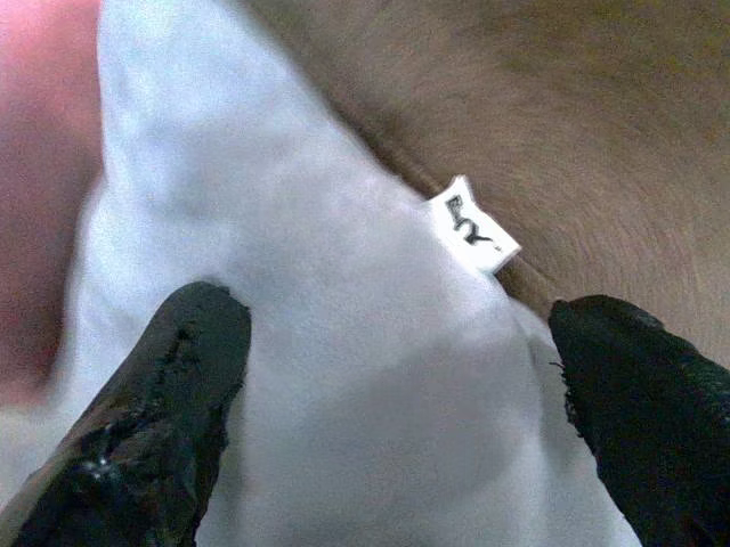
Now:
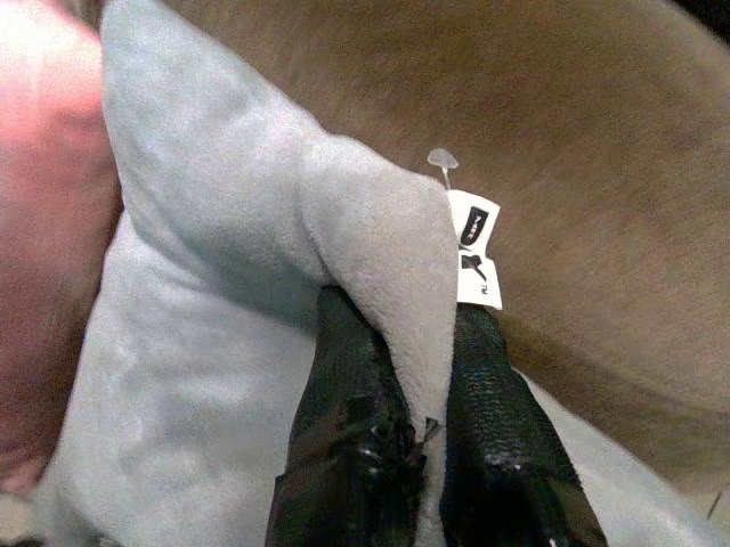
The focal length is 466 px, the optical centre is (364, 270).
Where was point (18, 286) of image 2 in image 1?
[18, 215]
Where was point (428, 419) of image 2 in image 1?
moved
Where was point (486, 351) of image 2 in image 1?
on the gripper
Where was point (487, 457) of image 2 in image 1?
on the gripper
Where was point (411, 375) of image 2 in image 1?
moved
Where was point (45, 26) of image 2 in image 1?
out of view
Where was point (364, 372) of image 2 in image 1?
on the gripper
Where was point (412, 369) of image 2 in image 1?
moved
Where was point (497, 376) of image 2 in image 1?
on the gripper
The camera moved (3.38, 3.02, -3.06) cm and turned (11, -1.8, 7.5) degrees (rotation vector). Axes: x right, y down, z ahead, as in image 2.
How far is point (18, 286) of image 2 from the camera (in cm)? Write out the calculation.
Match in image 1: (18, 215)
Lens distortion: small
With the camera's turn undone = (18, 215) rotated by (-11, 1.8, -7.5) degrees = (40, 349)
Disparity in y = 349 - 286 = 63 px
Pixels from centre = 349 - 270 = 79 px
Depth = (focal length * move down - pixels from centre * move ahead) / disparity = (466 * 3.02 - 79 * (-3.06)) / 63 = (1407.32 - (-241.74)) / 63 = 1649.06 / 63 = 26.2 cm
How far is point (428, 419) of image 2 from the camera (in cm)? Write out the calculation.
Match in image 1: it moved, so can't triangulate
Depth by eye ~ 6.1 cm
